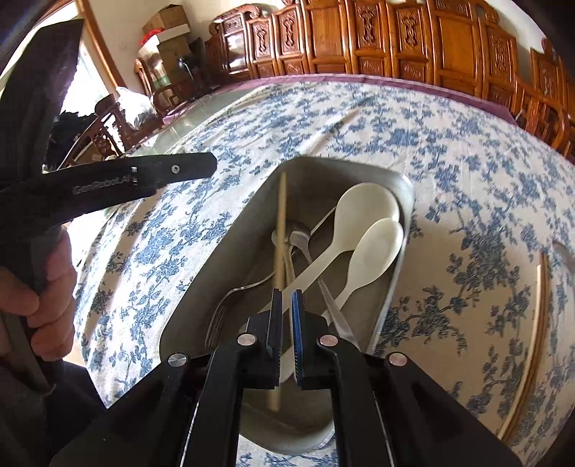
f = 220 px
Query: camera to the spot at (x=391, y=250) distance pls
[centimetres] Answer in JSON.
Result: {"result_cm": 15.8}
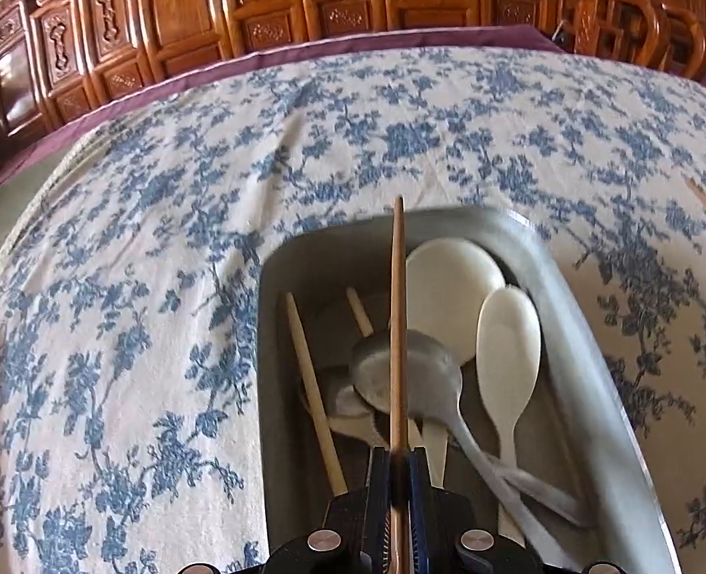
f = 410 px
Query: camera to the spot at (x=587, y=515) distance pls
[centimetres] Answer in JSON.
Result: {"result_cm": 12.6}
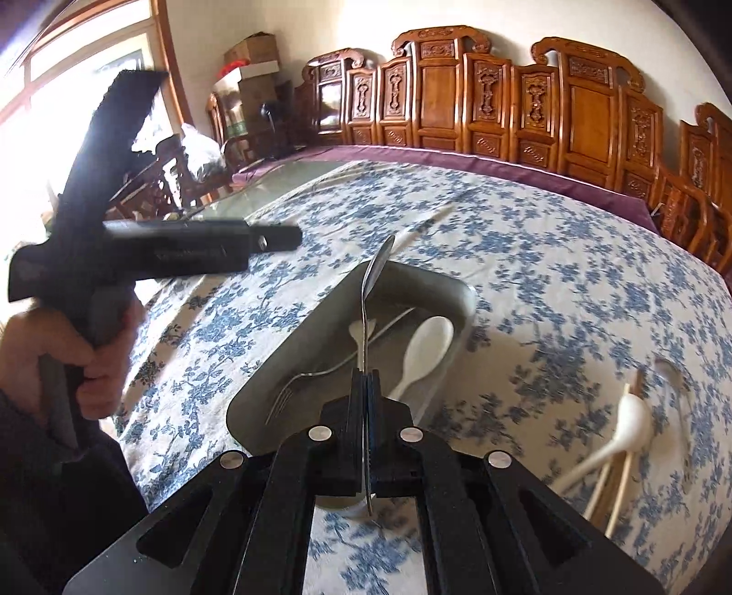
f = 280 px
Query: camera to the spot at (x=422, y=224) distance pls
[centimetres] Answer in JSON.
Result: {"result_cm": 41.1}
